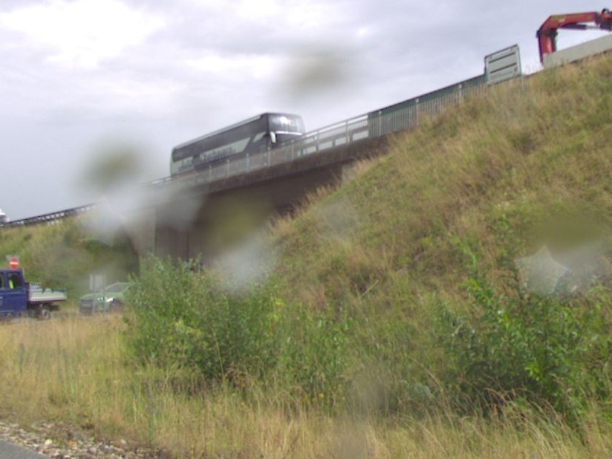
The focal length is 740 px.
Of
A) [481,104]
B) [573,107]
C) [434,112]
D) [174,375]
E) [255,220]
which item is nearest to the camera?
[174,375]

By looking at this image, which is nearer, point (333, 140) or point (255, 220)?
point (333, 140)

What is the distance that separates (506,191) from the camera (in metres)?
13.1

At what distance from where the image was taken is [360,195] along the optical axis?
18453mm

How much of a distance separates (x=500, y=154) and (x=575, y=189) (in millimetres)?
2737

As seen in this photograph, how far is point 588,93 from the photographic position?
15.2m

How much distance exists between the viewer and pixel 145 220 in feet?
162

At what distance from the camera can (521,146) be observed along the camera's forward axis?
14792 mm

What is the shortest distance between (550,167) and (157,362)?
7.67 meters

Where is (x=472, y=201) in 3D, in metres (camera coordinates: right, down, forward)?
(3.00, -0.48, 13.37)

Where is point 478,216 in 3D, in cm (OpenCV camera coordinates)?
(289, -20, 1246)

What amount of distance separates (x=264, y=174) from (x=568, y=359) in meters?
29.3

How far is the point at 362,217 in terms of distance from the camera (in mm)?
16861

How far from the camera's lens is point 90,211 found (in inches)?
2284

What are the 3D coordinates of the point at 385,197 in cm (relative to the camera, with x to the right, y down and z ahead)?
(183, -71, 1714)

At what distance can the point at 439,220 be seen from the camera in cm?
1318

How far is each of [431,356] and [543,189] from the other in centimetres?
455

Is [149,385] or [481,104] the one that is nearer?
[149,385]

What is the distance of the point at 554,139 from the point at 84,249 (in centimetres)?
4067

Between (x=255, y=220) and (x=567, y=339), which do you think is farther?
(x=255, y=220)

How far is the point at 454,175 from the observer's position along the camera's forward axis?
49.1 feet

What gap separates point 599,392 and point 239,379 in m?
3.81

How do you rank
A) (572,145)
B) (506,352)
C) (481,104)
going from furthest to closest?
(481,104) → (572,145) → (506,352)
